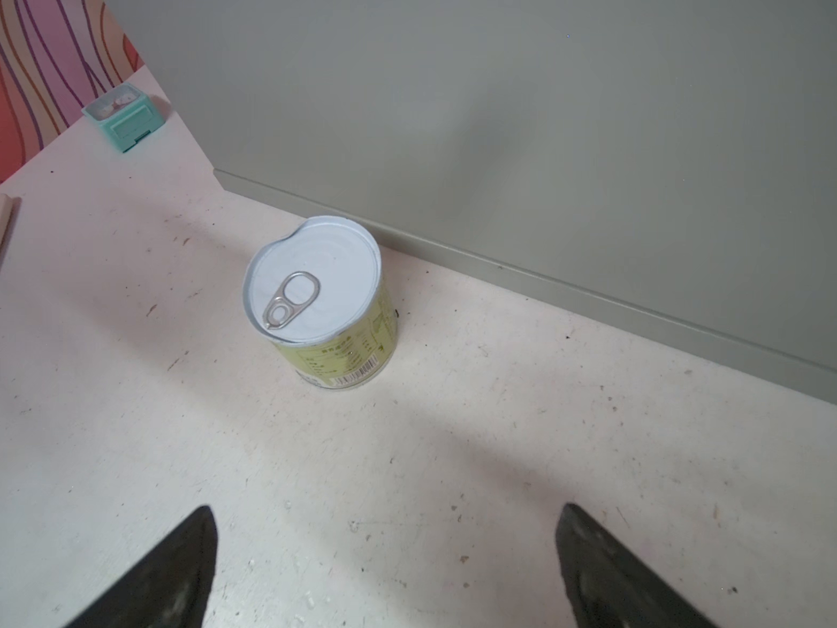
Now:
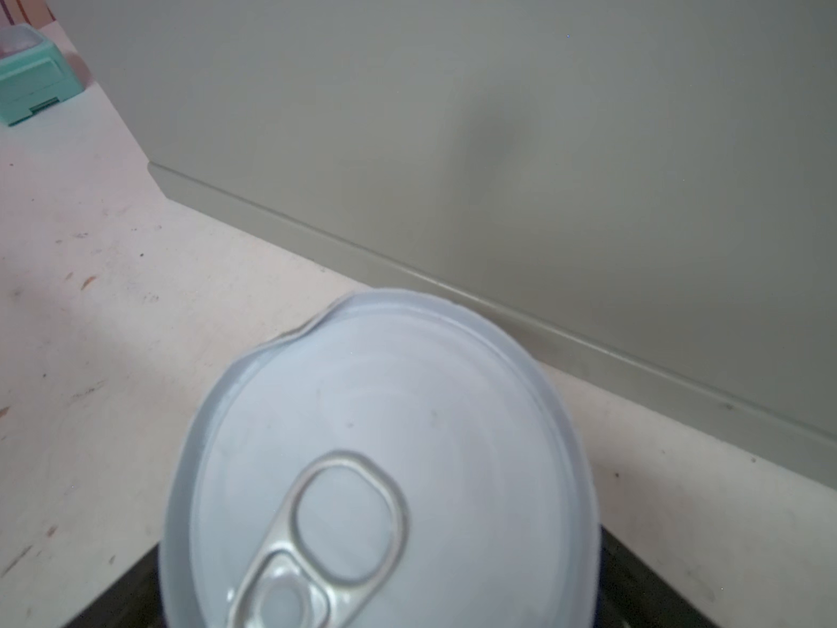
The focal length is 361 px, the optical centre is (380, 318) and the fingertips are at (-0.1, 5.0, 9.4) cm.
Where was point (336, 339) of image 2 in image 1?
[302, 237]
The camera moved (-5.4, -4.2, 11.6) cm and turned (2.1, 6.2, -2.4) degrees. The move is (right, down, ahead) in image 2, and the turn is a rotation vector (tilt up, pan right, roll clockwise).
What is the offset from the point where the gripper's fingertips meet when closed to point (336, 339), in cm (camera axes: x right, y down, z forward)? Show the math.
Match in image 1: (302, 237)
Lens distortion: small, but non-square pixels can throw off triangulation
Estimated depth ≈ 8.1 cm
Right of the camera = (x - centre x) × depth / focal length = (336 - 380) × 8.1 / 361 = -1.0 cm
Down from the camera = (y - centre y) × depth / focal length = (339 - 318) × 8.1 / 361 = 0.5 cm
From the fingertips = (right, down, depth) - fingertips = (-1.0, 0.5, 8.1) - (-0.1, 5.0, 9.4) = (-0.9, -4.5, -1.3) cm
Would closing now pinch that exact spot? no
